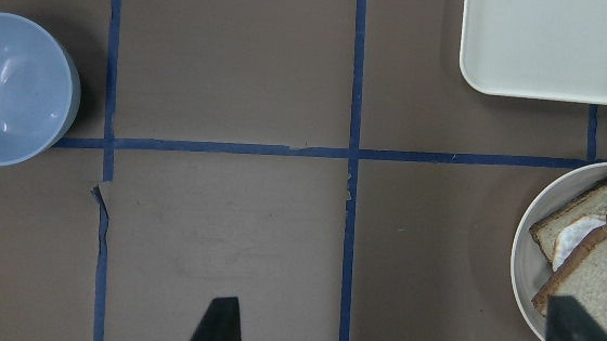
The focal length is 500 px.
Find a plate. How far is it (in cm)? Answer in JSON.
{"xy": [531, 269], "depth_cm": 50.1}
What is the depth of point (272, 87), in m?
0.497
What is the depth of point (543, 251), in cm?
48.9
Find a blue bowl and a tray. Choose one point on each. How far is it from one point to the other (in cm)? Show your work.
Blue bowl: at (39, 79), depth ~ 48.1 cm
Tray: at (579, 14), depth ~ 50.6 cm
Offset across the image ~ 53.3 cm
Depth offset = 50.6 - 48.1 = 2.5 cm
Straight-line distance = sqrt(offset across the image**2 + depth offset**2) = sqrt(53.3**2 + 2.5**2) = 53.4 cm
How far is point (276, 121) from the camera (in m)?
0.497
